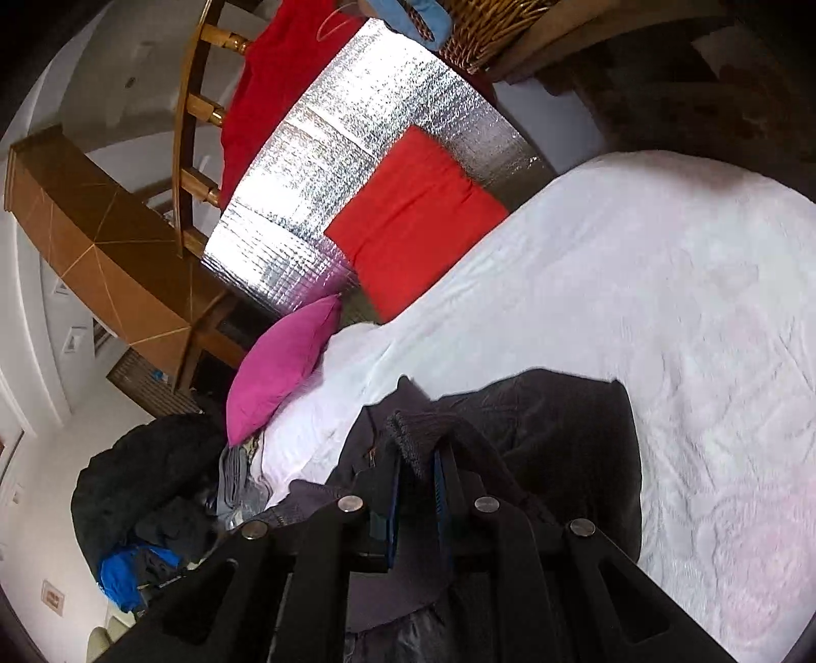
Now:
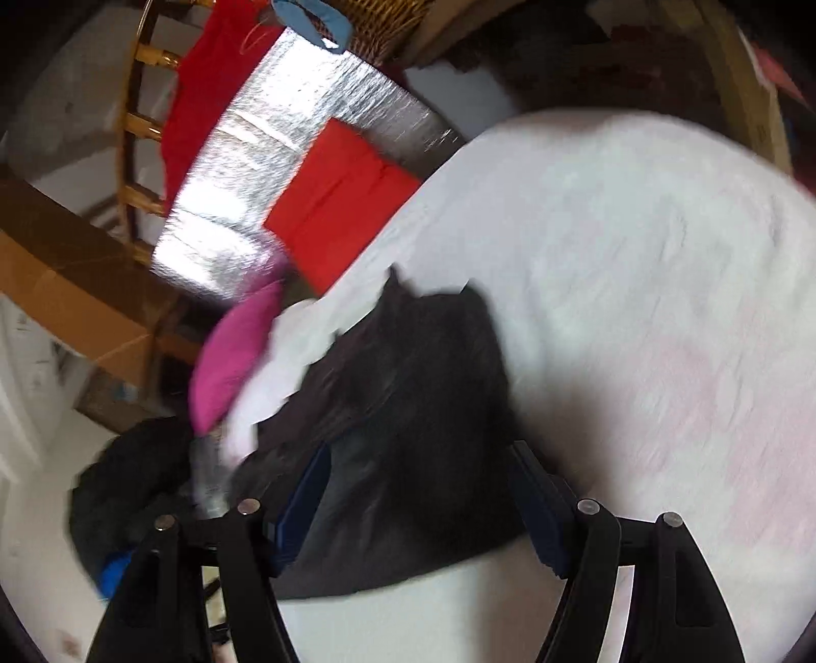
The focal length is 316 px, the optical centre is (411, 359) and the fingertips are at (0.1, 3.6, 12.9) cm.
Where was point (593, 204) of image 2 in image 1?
[746, 291]
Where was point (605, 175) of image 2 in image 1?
[754, 252]
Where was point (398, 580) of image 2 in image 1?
out of view
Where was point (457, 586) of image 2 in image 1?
out of view
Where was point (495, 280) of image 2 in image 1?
[630, 365]
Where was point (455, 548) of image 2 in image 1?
out of view
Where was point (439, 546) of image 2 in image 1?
out of view
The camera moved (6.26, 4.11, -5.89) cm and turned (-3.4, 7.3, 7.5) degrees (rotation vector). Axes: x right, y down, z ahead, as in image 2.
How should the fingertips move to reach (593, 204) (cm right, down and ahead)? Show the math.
Match in image 1: (746, 291)
Lens distortion: too large to triangulate
Depth ≈ 19.9 cm
Right of the camera ≈ 14.6 cm
Down from the camera ≈ -12.4 cm
Offset = (right, down, depth) - fingertips = (14.6, -12.4, 19.9) - (0.1, 3.6, 12.9) = (14.5, -16.0, 7.0) cm
Between the fingers? no
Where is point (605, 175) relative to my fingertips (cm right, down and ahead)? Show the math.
Match in image 1: (754, 252)
Lens distortion: too large to triangulate
Depth ≈ 19.7 cm
Right of the camera ≈ 16.6 cm
Down from the camera ≈ -15.7 cm
Offset = (right, down, depth) - fingertips = (16.6, -15.7, 19.7) - (0.1, 3.6, 12.9) = (16.5, -19.3, 6.8) cm
Between the fingers? no
